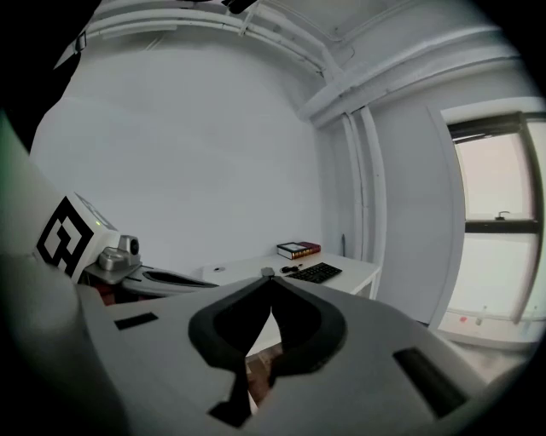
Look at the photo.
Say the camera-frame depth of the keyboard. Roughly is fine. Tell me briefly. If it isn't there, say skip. About 53 centimetres.
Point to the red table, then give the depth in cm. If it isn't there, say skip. skip
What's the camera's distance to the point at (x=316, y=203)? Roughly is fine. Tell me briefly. Roughly 114 centimetres.
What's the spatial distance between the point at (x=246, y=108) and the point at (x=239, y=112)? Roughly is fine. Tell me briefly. Approximately 9 centimetres.
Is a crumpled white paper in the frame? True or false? false
